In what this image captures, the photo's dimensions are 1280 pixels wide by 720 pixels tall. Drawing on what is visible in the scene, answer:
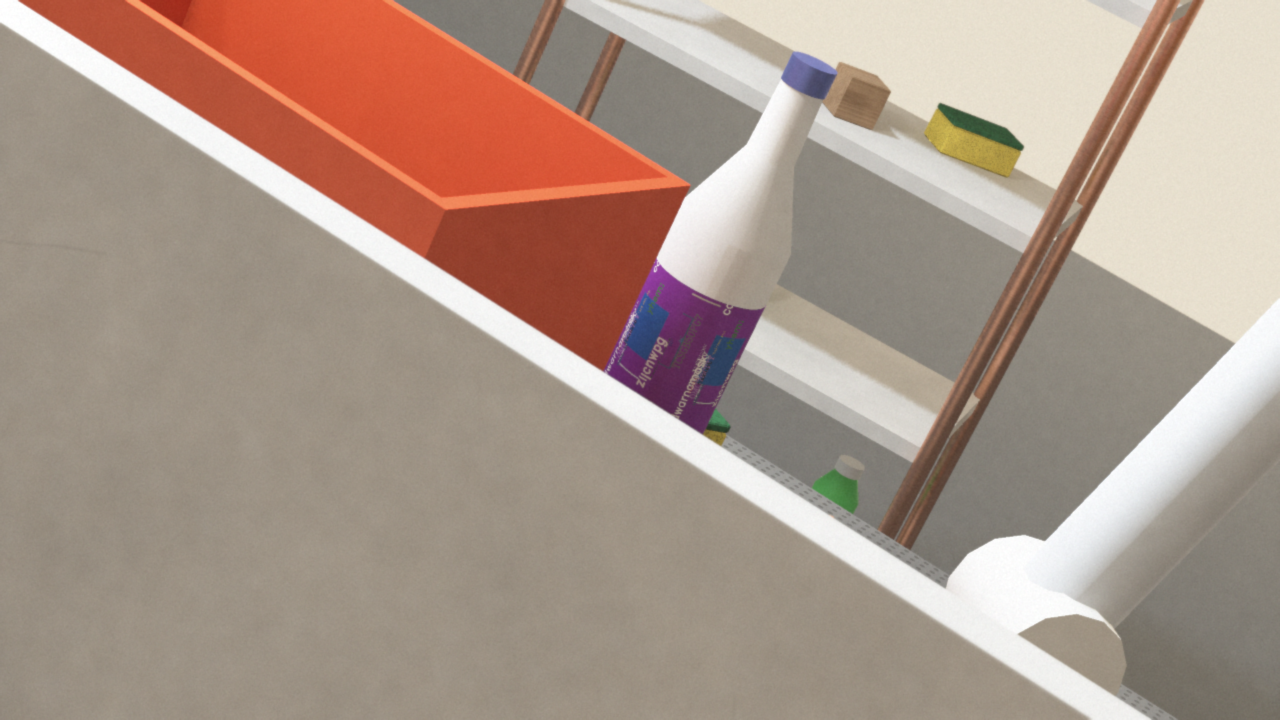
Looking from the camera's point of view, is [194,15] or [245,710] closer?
[245,710]

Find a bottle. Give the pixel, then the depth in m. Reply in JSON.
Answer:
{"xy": [721, 261], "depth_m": 1.462}

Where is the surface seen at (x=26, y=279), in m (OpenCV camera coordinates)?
(-0.172, -0.023, 0.674)

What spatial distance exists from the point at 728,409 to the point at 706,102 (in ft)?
6.056

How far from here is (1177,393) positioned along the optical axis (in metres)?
4.962

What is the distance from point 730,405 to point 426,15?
65.76 inches

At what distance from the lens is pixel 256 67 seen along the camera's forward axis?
1.537 metres

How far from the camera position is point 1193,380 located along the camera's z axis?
511.0 centimetres

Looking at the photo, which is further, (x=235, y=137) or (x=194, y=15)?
(x=194, y=15)

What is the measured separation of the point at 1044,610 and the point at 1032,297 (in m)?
1.351

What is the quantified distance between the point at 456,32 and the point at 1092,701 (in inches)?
181.90

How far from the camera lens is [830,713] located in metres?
0.584

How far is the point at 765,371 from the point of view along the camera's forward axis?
7.978ft

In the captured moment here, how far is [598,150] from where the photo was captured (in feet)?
4.669

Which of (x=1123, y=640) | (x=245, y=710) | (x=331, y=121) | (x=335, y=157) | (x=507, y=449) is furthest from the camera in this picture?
(x=1123, y=640)

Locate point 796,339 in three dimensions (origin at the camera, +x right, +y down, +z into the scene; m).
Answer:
(0.165, -0.022, 2.533)

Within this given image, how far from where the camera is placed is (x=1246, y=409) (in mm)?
1239

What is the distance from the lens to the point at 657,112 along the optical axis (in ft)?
17.091
